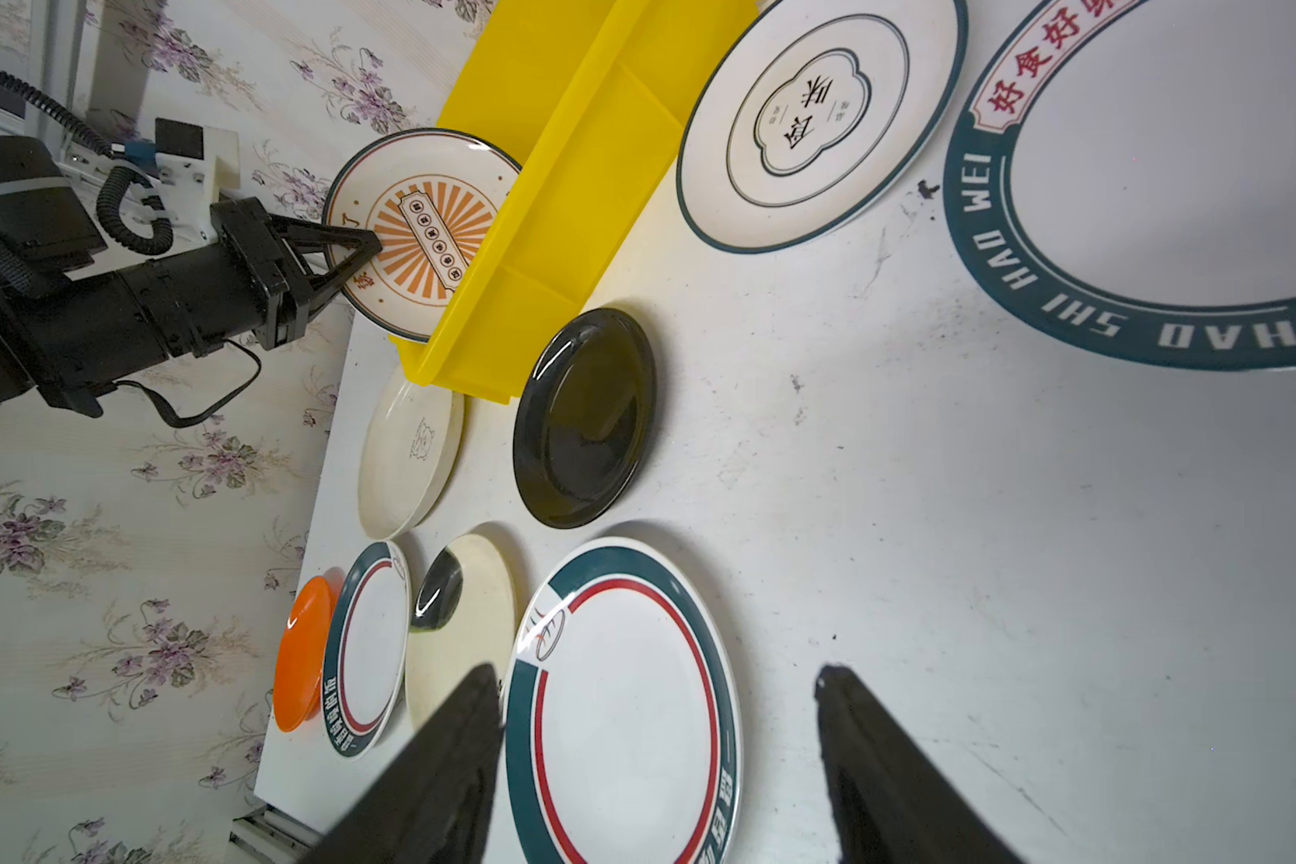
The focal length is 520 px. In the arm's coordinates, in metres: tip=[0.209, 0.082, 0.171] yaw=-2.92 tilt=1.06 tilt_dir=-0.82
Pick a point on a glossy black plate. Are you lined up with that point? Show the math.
Glossy black plate: at (583, 425)
Where the gripper would land, going straight down: (922, 650)
Gap right in the image ~ -0.207 m
Gap up in the image ~ 0.135 m
Image right, in the arm's axes = (cos(yaw), sin(yaw)) = (cos(-2.92), sin(-2.92)) = (-0.976, -0.220)
Image up, in the arm's axes = (-sin(yaw), cos(yaw)) = (0.220, -0.976)
Move = gap right * image right + gap up * image up = -0.207 * (-0.976, -0.220) + 0.135 * (0.220, -0.976) = (0.232, -0.086) m
Goal = tip + move = (0.209, 0.082) + (0.232, -0.086) = (0.441, -0.004) m
Distance to move = sqrt(0.232**2 + (-0.086)**2) = 0.247 m
Lined up (within 0.02 m)? 0.247 >= 0.02, so no
